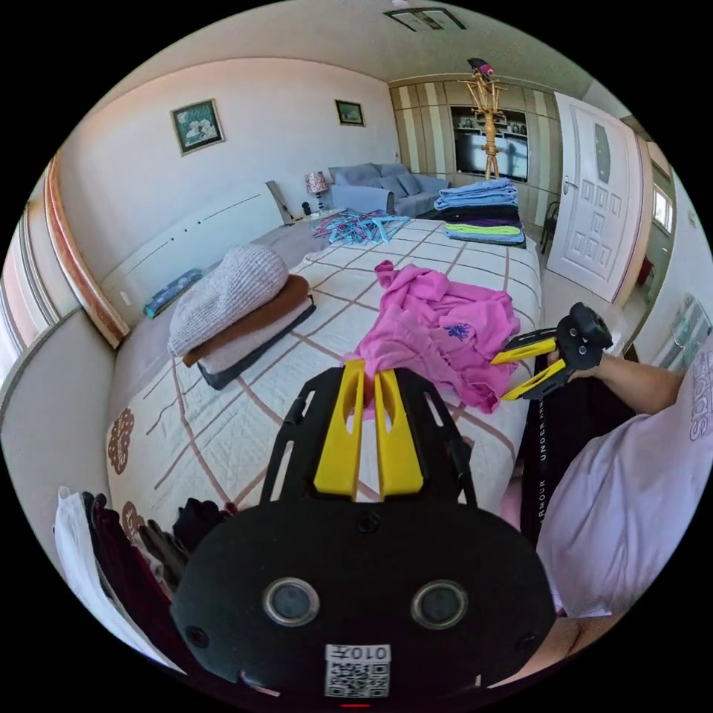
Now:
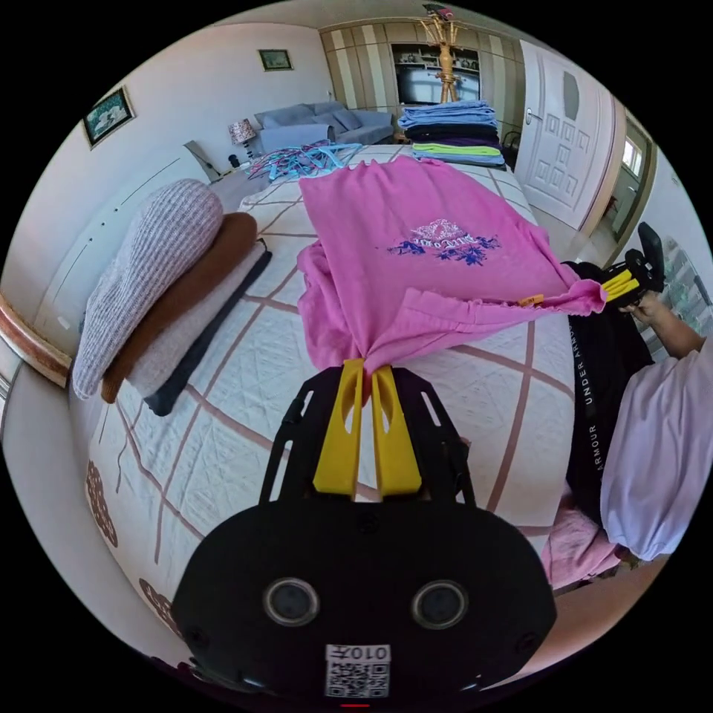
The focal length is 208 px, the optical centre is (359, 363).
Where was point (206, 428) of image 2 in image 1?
[243, 404]
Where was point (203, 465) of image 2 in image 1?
[233, 425]
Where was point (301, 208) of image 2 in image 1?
[346, 274]
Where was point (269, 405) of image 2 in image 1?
[287, 399]
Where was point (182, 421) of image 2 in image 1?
[227, 397]
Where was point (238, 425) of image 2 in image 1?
[264, 406]
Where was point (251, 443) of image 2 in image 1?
[269, 418]
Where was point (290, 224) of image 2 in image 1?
[334, 286]
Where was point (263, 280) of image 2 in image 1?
[305, 324]
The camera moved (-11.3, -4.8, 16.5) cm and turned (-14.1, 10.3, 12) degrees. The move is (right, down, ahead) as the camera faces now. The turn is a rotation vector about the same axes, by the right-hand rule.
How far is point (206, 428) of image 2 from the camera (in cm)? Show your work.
Match in image 1: (243, 404)
Lens distortion: too large to triangulate
Estimated depth ≈ 28.1 cm
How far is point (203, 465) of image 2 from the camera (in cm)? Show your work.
Match in image 1: (233, 425)
Lens distortion: too large to triangulate
Estimated depth ≈ 25.7 cm
